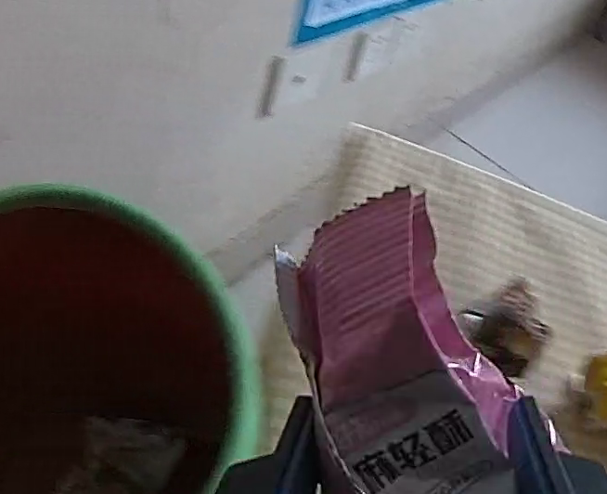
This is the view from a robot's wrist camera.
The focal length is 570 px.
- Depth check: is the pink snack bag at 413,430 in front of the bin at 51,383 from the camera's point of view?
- yep
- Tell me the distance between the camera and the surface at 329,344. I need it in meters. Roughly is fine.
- 0.11 m
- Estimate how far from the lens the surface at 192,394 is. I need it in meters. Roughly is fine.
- 0.39 m
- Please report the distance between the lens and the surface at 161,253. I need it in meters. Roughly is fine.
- 0.33 m
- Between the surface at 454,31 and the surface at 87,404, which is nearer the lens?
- the surface at 87,404
